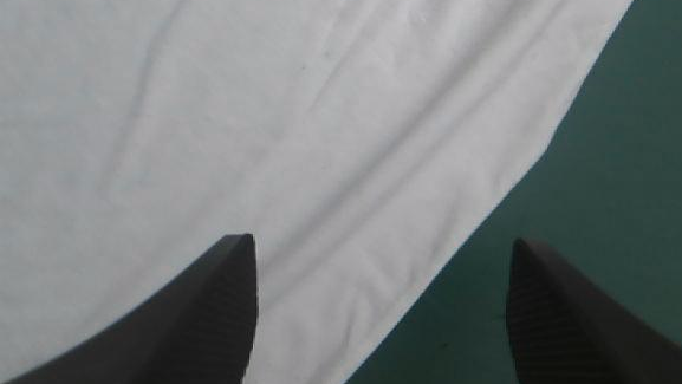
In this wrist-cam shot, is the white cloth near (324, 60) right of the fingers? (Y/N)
N
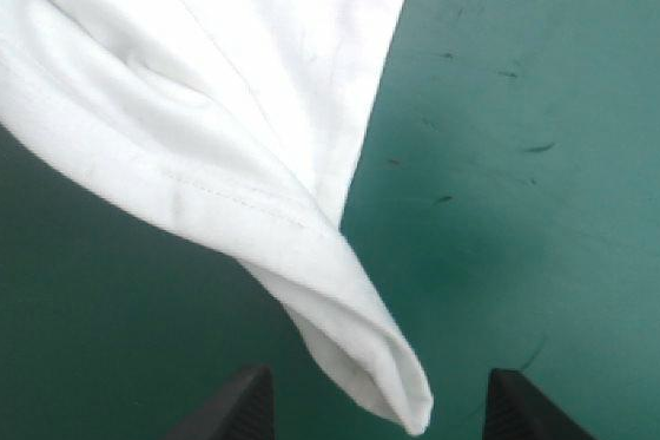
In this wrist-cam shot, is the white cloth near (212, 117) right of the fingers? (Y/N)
N
